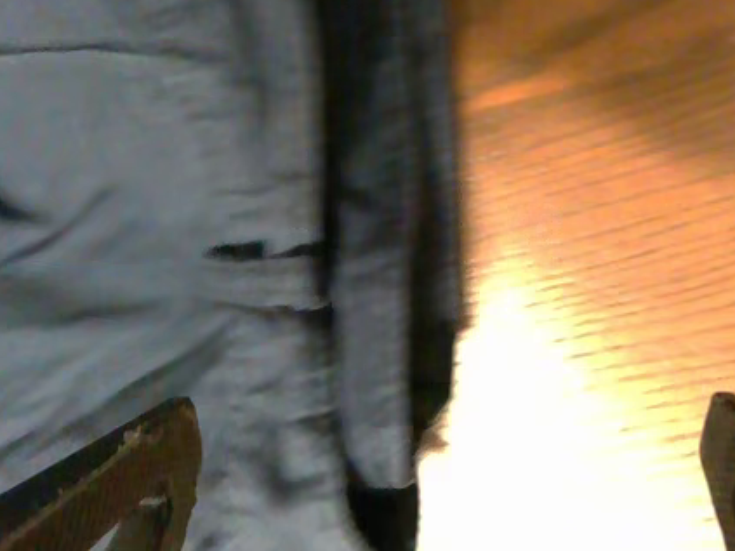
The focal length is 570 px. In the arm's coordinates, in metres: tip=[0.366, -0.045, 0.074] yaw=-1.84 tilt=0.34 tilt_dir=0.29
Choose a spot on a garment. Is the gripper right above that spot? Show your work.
Garment: at (179, 79)
Going straight down, the gripper lands at: (497, 309)
Offset right in the image ~ -0.103 m
Offset up in the image ~ 0.071 m
Image right, in the arm's axes = (cos(yaw), sin(yaw)) = (cos(-1.84), sin(-1.84)) = (-0.266, -0.964)
Image up, in the arm's axes = (-sin(yaw), cos(yaw)) = (0.964, -0.266)
Move = offset right * image right + offset up * image up = -0.103 * (-0.266, -0.964) + 0.071 * (0.964, -0.266) = (0.096, 0.080) m
Goal = tip + move = (0.366, -0.045) + (0.096, 0.080) = (0.462, 0.035) m
Distance to move = sqrt(0.096**2 + 0.080**2) = 0.125 m
Lined up (within 0.02 m)? 0.125 >= 0.02, so no
